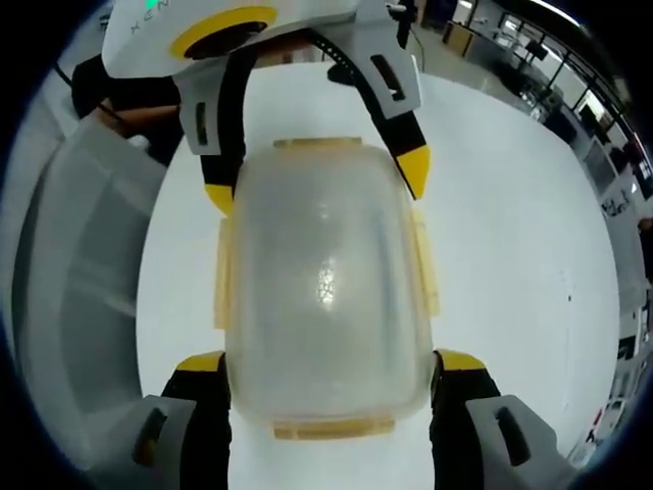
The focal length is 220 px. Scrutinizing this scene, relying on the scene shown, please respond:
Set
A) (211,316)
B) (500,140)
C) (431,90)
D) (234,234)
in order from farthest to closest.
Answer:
(431,90) → (500,140) → (211,316) → (234,234)

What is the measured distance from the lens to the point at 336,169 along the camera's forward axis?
13.3 centimetres

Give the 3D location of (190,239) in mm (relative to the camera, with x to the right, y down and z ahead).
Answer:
(-142, -12, 188)

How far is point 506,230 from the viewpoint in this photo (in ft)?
0.659

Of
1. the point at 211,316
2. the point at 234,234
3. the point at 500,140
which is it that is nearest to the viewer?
the point at 234,234

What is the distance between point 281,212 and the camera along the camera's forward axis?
0.127 m

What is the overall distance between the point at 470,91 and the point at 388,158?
47.7cm

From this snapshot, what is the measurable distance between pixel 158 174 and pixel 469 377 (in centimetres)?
36.8

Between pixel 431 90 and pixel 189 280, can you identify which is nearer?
pixel 189 280

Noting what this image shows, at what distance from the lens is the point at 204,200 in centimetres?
20.3

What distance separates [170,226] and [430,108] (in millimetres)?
406

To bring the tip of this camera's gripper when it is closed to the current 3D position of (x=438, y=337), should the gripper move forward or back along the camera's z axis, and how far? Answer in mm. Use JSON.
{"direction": "forward", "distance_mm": 36}

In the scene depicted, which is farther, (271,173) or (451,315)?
(451,315)

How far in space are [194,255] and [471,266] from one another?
27.7 centimetres

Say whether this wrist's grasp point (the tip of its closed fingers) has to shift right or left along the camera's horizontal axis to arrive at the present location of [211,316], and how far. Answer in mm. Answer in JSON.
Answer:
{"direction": "left", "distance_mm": 116}

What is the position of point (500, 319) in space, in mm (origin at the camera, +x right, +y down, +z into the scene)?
(180, 71, 167)

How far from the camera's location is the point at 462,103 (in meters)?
0.292

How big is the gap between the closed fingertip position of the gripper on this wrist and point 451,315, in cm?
10.9

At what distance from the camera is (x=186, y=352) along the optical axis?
153 millimetres

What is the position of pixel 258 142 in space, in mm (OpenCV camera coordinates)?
(-86, -133, 230)

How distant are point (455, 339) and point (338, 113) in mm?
299

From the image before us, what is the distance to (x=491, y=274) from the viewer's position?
7.20 inches

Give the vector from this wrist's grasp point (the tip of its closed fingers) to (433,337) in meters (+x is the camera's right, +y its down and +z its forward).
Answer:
(0.079, 0.020, 0.036)

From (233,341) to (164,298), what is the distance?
5.07 inches

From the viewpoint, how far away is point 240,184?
0.129 m

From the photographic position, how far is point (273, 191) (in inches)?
5.11

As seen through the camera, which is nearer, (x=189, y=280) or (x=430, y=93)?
(x=189, y=280)
